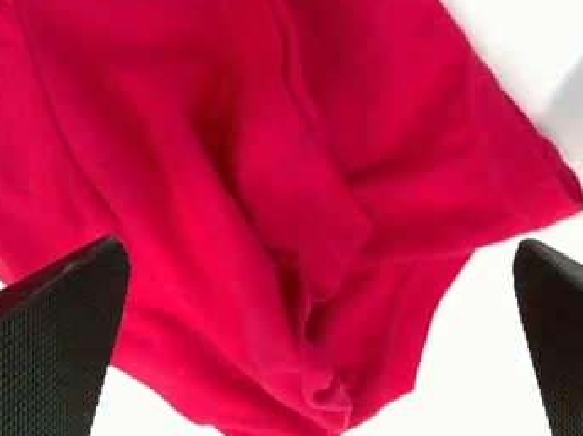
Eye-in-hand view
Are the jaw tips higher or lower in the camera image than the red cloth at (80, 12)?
lower
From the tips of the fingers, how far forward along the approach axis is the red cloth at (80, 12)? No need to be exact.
~10 cm
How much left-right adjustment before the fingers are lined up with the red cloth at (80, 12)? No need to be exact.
left: 8 cm
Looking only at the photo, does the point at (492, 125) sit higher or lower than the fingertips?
higher
